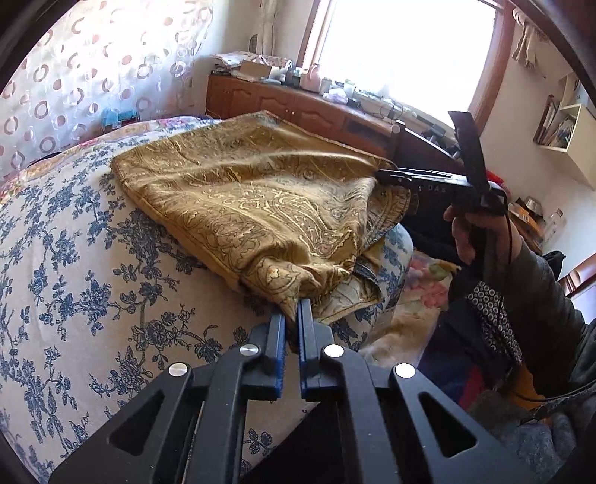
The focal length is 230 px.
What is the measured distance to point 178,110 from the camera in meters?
1.497

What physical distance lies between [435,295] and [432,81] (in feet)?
4.391

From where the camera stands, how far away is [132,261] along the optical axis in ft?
0.497

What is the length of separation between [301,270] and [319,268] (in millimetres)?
13

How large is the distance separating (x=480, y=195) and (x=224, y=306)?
264 mm

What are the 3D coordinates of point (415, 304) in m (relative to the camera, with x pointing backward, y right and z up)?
(-0.463, 0.280, -0.124)

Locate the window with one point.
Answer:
(406,56)

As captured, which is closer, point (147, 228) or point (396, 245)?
point (147, 228)

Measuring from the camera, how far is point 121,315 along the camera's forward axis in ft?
0.393

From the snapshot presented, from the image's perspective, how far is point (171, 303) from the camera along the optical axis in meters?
0.141

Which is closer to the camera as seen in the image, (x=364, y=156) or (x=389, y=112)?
(x=364, y=156)

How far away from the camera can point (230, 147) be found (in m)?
0.270

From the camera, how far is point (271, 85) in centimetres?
124.3

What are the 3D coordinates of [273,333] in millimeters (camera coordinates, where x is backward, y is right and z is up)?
(-89, -8, -33)

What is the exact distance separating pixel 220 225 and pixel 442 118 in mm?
1540

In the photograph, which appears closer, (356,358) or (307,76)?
(356,358)

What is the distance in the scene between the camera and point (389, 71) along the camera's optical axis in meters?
1.065

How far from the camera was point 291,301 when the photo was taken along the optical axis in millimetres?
110
